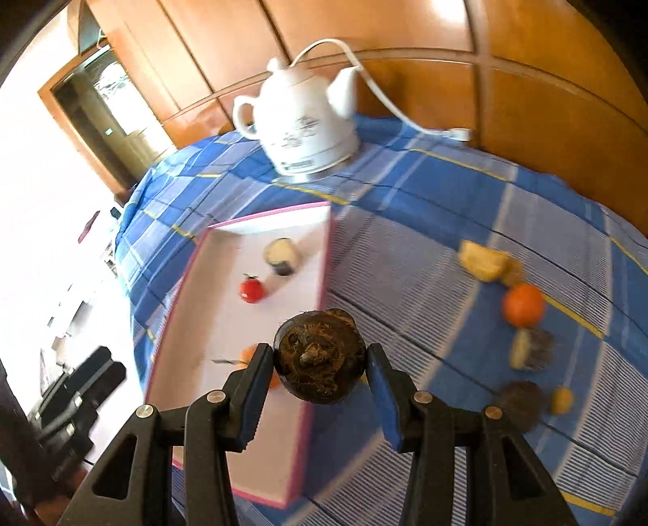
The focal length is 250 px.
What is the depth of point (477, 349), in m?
0.173
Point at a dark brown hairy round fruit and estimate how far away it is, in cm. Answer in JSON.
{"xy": [320, 360], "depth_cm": 10.9}
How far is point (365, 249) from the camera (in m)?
0.256
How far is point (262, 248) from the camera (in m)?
0.305
